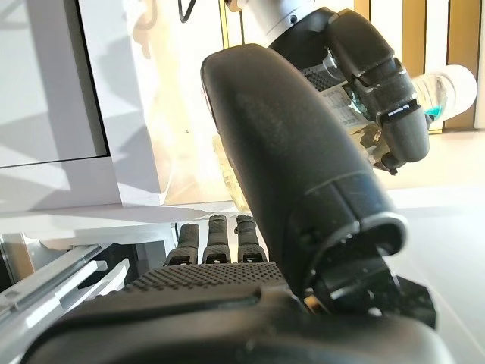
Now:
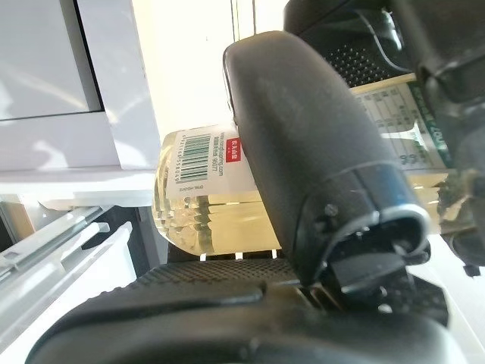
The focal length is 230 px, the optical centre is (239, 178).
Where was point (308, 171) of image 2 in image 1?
moved
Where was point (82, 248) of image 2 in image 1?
[80, 287]
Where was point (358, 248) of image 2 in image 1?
on the gripper
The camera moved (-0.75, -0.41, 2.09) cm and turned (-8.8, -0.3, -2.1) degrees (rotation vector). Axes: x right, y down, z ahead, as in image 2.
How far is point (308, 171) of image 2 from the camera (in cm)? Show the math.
Same point in image 1: it moved, so can't triangulate
Depth ≈ 5.4 cm
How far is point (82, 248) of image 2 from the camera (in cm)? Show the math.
Same point in image 1: (80, 287)
Lens distortion: small
With the camera's turn undone = (80, 287) rotated by (8.8, 0.3, 2.1) degrees = (87, 241)
Shift in y = 241 - 248 = -7 px, too small to triangulate
Depth ≈ 27.5 cm
